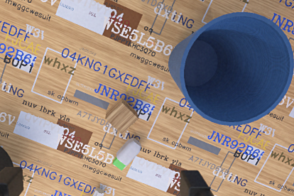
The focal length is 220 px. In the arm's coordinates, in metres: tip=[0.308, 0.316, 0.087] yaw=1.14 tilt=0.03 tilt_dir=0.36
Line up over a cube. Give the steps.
Cube: pixel (121, 116)
Where the gripper would land: (109, 121)
Error right in the picture ≈ 0.014 m
Error up in the picture ≈ 0.006 m
Picture right, in the arm's axes = (cos(yaw), sin(yaw)) = (cos(1.14), sin(1.14)) = (0.418, 0.909)
Picture up, in the arm's axes = (-sin(yaw), cos(yaw)) = (-0.909, 0.418)
Move = error right × picture right + error up × picture up = 0.014 × (0.418, 0.909) + 0.006 × (-0.909, 0.418) = (0.000, 0.015) m
Target = tip + move = (0.308, 0.316) + (0.000, 0.015) = (0.308, 0.331) m
Distance to move = √(0.000² + 0.015²) = 0.015 m
Lined up already (within 0.02 m)? 0.015 < 0.02, so yes
